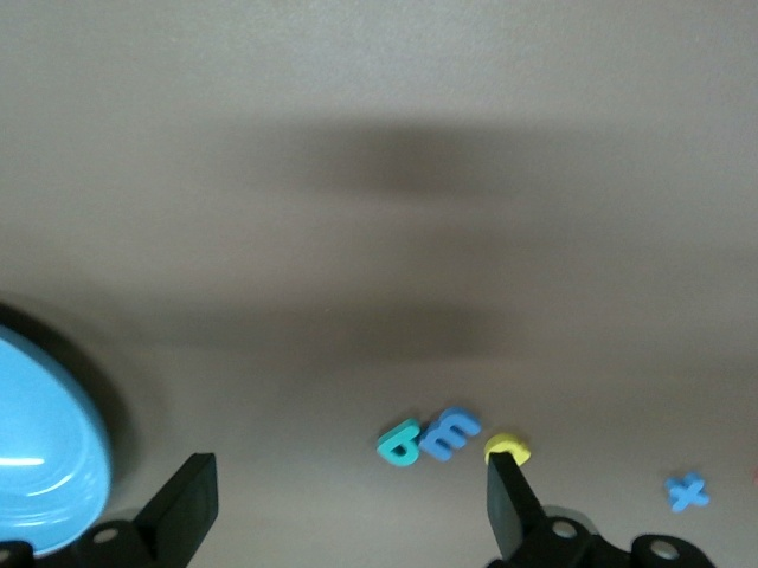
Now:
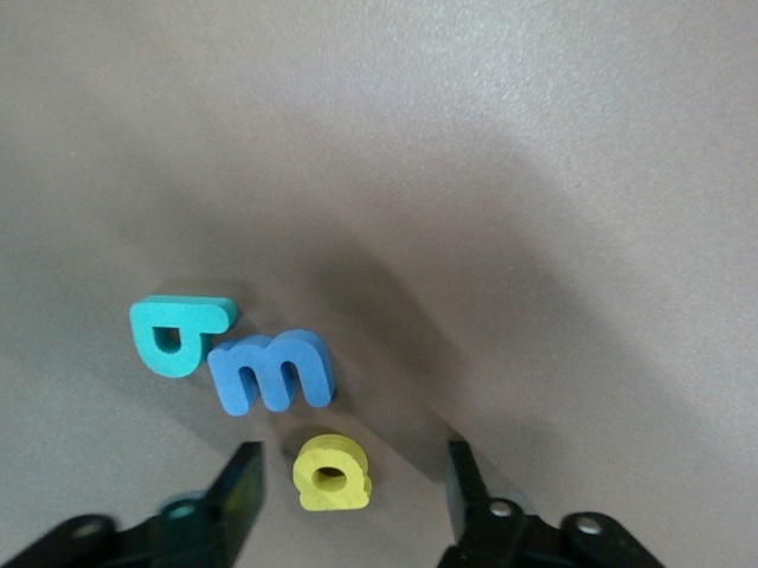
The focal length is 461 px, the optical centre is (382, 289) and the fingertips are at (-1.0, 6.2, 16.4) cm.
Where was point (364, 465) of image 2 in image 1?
[515, 440]
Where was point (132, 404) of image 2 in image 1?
[402, 483]
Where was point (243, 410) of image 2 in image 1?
[448, 456]
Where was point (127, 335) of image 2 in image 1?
[381, 459]
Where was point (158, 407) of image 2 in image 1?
[414, 478]
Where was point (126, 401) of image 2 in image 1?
[399, 484]
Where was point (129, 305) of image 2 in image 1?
[375, 448]
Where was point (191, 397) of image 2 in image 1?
[423, 465]
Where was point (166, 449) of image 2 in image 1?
[428, 490]
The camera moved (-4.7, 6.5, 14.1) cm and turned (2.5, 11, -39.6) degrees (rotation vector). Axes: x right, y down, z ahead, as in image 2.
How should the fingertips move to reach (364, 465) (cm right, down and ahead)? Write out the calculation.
In image 1: (515, 440)
Lens distortion: small
With the camera's turn undone = (515, 440) rotated by (-2.5, -11, 39.6) degrees = (299, 480)
Parallax in x = 299 − 364 = -65 px
Pixels from centre = 299 − 382 = -83 px
Depth = (focal length × move right − pixels from centre × move ahead) ÷ parallax = (461 × (-4.7) − (-83) × 14.1) ÷ (-65) = (-2166.7 − (-1170.3)) ÷ (-65) = -996.4 ÷ (-65) = 15.3 cm
Right of the camera = (x − centre x) × depth ÷ focal length = (364 − 382) × 15.3 ÷ 461 = -0.6 cm
Down from the camera = (y − centre y) × depth ÷ focal length = (465 − 289) × 15.3 ÷ 461 = 5.8 cm
From the fingertips = (right, down, depth) − fingertips = (-0.6, 5.8, 15.3) − (-1.0, 6.2, 16.4) = (0.4, -0.4, -1.1) cm
Between the fingers? yes
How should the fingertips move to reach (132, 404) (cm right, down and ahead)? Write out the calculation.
In image 1: (402, 483)
Lens distortion: small
With the camera's turn undone = (402, 483) rotated by (-2.5, -11, 39.6) degrees = (176, 449)
Parallax in y = 449 − 404 = 45 px
Pixels from centre = 449 − 289 = 160 px
Depth = (focal length × move down − pixels from centre × move ahead) ÷ parallax = (461 × 6.5 − 160 × 14.1) ÷ 45 = (2996.5 − 2256) ÷ 45 = 740.5 ÷ 45 = 16.5 cm
Right of the camera = (x − centre x) × depth ÷ focal length = (132 − 382) × 16.5 ÷ 461 = -8.9 cm
Down from the camera = (y − centre y) × depth ÷ focal length = (404 − 289) × 16.5 ÷ 461 = 4.1 cm
From the fingertips = (right, down, depth) − fingertips = (-8.9, 4.1, 16.5) − (-1.0, 6.2, 16.4) = (-7.9, -2.1, 0.1) cm
Between the fingers? no
